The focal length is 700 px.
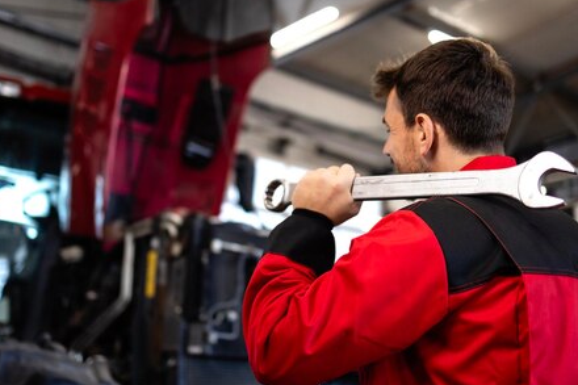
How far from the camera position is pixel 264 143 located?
1035cm

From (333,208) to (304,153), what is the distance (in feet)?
29.1

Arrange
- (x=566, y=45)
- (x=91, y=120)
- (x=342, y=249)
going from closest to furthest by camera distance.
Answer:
(x=342, y=249), (x=566, y=45), (x=91, y=120)

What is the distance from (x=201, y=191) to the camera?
12.0 feet

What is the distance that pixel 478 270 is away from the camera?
114 cm

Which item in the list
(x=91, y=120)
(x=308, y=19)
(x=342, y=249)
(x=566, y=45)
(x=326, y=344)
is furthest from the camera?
(x=308, y=19)

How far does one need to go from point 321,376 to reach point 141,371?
2057 millimetres

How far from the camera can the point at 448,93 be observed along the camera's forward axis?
133 cm

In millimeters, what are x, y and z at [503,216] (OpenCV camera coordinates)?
(362, 40, 1203)

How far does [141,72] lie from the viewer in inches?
135

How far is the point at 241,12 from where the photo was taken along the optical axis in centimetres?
350

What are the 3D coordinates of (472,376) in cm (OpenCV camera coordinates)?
(29, 29, 113)

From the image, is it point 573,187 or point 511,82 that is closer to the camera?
point 511,82

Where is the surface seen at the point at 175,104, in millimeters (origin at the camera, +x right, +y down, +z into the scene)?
(-582, -451, 3574)

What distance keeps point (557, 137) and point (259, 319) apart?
3.84 ft

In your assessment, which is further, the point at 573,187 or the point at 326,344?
the point at 573,187

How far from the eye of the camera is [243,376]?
3065 millimetres

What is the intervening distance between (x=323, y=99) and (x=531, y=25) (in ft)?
11.4

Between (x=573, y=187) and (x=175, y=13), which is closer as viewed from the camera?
(x=573, y=187)

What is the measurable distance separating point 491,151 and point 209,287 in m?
1.87

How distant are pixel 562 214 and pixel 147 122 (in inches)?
99.0

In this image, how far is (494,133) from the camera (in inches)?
53.8

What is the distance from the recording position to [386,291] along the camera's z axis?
3.56 feet
